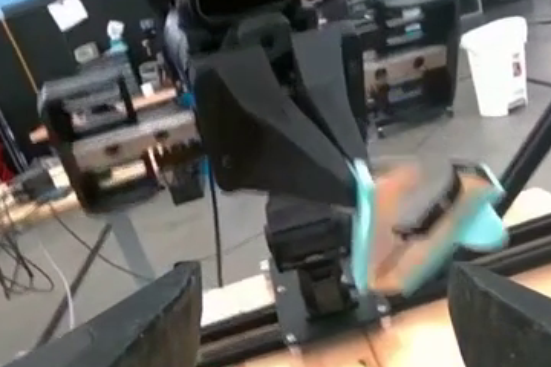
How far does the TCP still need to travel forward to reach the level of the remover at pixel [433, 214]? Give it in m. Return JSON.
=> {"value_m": 0.046}
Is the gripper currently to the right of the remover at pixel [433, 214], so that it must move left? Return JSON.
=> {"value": false}
